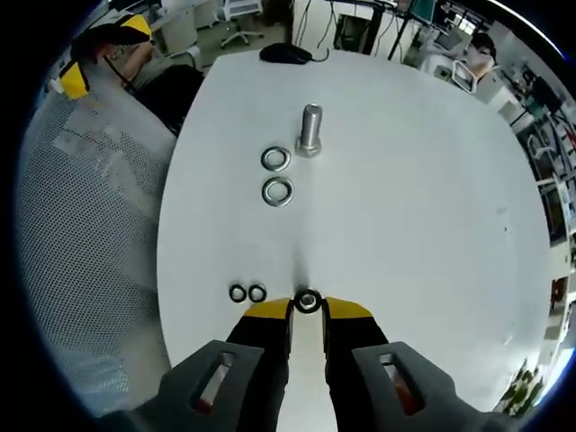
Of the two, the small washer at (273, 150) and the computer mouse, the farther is the computer mouse.
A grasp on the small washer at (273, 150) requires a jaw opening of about 0.035 metres.
